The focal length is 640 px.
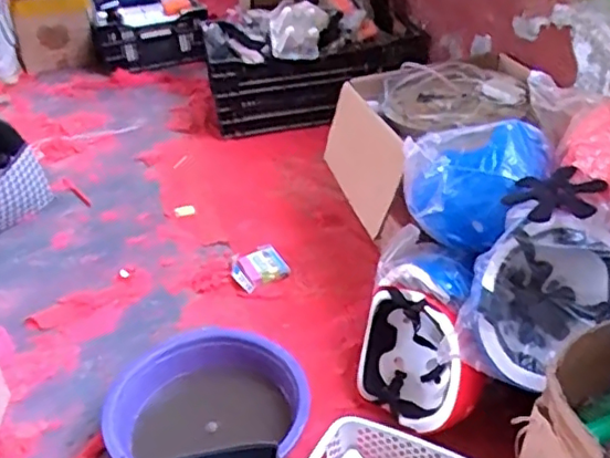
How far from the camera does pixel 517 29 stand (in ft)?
4.54

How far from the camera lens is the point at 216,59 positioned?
1.79 metres

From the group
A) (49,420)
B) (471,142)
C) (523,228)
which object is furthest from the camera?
(49,420)

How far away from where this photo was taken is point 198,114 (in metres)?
2.06

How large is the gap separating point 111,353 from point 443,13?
116.0 centimetres

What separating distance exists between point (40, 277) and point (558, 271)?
1.10m

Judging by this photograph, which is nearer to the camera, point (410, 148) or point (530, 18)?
point (410, 148)

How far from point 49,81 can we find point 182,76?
52.5cm

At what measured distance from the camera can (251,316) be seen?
49.25 inches

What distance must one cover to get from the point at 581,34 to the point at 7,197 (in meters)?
1.27

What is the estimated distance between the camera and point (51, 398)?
1127 mm

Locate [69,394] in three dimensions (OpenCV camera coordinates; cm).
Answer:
(-41.7, 29.2, 113.4)

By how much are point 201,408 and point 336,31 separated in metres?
1.22

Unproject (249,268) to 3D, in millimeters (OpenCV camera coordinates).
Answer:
(-118, 83, 1354)

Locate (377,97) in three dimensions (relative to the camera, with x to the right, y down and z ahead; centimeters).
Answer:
(15.2, -27.6, 135.3)

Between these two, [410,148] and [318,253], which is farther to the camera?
[318,253]

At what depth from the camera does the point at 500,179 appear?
2.954 ft

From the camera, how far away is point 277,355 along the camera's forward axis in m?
0.98

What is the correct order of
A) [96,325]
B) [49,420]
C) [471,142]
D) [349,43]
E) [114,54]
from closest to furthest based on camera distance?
[471,142] → [49,420] → [96,325] → [349,43] → [114,54]

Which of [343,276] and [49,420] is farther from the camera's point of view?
[343,276]

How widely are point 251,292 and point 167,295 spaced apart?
176 mm

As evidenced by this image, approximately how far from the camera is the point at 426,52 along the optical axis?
188.5 centimetres

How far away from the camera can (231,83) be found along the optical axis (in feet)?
5.79
